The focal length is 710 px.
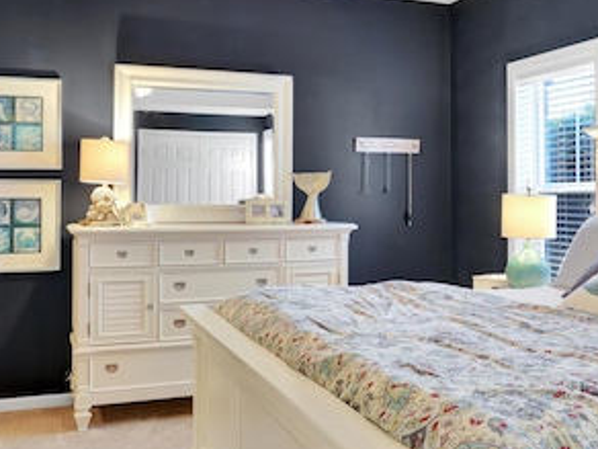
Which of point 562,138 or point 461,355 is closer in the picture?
point 461,355

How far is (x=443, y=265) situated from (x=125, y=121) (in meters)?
2.50

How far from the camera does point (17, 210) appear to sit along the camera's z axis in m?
4.25

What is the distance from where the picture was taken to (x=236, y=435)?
2.46 meters

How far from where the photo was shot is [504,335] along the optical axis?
2.06 m

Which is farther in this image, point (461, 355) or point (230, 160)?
point (230, 160)

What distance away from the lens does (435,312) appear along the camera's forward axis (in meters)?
2.47

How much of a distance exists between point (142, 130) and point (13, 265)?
110 centimetres

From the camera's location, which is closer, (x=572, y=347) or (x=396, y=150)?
(x=572, y=347)

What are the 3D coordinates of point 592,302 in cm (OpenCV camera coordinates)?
(101, 26, 243)

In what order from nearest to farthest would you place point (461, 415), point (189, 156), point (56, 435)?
point (461, 415), point (56, 435), point (189, 156)

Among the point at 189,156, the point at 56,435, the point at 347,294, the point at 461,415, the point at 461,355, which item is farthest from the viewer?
the point at 189,156

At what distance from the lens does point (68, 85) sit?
4.32 meters

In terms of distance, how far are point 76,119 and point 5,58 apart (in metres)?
0.53

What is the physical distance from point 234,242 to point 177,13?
1.55 meters

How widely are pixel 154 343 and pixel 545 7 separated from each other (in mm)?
3082

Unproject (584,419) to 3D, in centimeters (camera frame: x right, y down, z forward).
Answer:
(53, 36, 133)

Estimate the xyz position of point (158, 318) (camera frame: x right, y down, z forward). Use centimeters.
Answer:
(-79, 52, 410)

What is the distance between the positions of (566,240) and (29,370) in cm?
332

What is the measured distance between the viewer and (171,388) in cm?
415

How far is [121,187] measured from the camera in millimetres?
4418

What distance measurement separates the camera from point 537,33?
14.3 ft

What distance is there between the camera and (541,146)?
4.45 m
